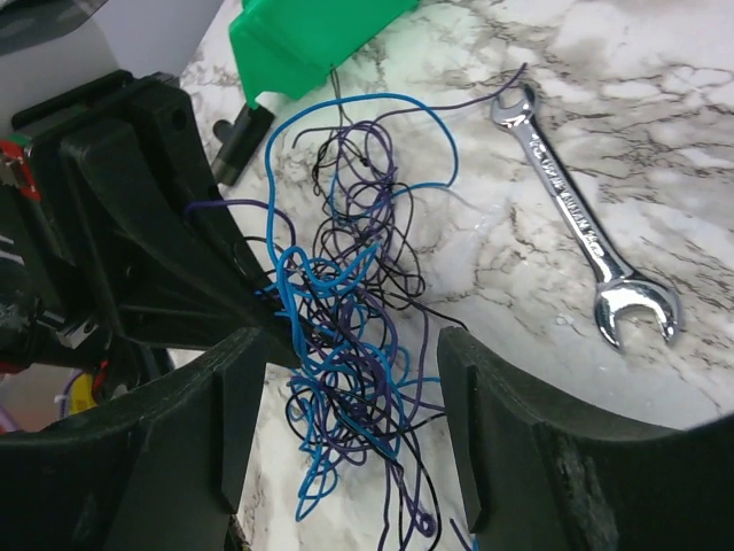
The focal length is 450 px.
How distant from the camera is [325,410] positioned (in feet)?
0.70

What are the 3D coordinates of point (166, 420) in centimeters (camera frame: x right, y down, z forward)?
(-3.5, 2.5, 7.8)

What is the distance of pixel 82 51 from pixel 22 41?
19mm

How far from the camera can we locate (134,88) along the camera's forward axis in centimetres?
15.8

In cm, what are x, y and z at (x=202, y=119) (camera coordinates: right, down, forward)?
(-18.4, -17.3, 49.1)

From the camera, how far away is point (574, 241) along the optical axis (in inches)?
7.80

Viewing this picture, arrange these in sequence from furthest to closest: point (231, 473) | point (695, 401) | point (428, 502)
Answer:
point (428, 502)
point (695, 401)
point (231, 473)

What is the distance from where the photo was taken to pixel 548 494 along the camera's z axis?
62 millimetres

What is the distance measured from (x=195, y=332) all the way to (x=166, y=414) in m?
0.13

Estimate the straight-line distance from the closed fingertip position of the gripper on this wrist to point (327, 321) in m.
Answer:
0.06

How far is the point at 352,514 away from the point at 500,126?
21.5 centimetres

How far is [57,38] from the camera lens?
142 mm

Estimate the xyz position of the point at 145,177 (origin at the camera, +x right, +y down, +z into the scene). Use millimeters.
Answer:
(-78, -35, 155)

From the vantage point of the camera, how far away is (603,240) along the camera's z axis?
187 millimetres

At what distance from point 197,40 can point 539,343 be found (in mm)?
633

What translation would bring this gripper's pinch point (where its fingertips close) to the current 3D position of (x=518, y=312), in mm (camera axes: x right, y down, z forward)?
(74, -4, 55)

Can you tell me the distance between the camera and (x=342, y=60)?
348 mm

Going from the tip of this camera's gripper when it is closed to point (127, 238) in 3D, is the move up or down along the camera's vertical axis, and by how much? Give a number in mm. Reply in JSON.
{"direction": "up", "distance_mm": 35}

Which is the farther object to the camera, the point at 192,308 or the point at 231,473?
the point at 192,308

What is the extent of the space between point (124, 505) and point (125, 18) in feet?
2.21

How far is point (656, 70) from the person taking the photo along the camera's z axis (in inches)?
7.75

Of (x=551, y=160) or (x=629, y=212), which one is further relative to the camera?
(x=551, y=160)

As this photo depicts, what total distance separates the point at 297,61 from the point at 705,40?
0.25 m

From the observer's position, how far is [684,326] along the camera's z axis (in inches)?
6.43

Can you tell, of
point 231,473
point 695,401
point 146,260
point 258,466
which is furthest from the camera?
point 258,466

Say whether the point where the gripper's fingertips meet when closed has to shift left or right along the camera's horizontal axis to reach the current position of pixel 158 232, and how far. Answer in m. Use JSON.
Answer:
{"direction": "left", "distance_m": 0.070}

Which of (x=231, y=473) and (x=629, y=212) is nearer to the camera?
(x=231, y=473)
